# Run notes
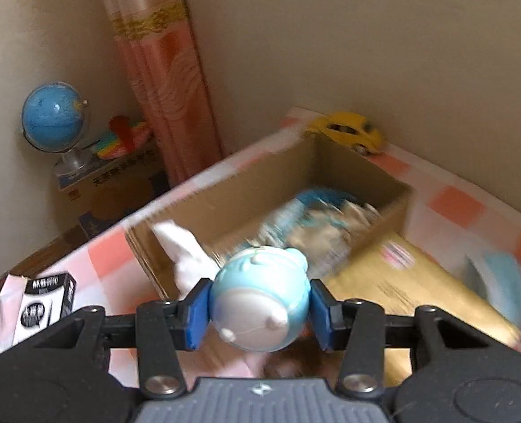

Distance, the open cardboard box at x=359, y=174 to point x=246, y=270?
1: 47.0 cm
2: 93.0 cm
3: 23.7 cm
3
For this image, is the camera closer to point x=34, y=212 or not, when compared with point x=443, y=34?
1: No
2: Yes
1
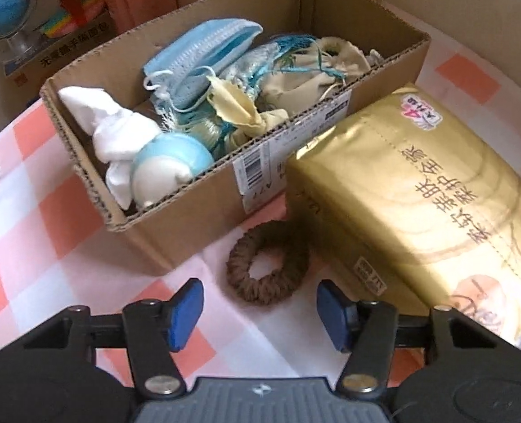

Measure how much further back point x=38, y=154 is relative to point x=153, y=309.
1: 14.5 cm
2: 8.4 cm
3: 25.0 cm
1
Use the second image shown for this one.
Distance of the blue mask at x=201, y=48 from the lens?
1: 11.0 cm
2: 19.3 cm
2
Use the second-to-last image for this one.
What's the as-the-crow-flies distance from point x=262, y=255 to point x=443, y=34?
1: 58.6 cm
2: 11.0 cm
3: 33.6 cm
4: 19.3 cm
3
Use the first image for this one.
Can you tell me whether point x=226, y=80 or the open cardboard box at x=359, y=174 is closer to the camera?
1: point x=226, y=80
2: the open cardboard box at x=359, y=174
2
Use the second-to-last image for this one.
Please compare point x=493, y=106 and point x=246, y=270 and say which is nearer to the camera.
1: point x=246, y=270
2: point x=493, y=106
1
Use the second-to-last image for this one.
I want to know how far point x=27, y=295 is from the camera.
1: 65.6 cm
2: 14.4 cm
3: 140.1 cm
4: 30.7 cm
4
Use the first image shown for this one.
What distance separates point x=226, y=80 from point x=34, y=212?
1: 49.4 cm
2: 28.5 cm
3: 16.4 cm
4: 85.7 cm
4
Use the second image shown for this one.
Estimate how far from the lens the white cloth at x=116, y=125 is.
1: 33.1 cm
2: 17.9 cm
2
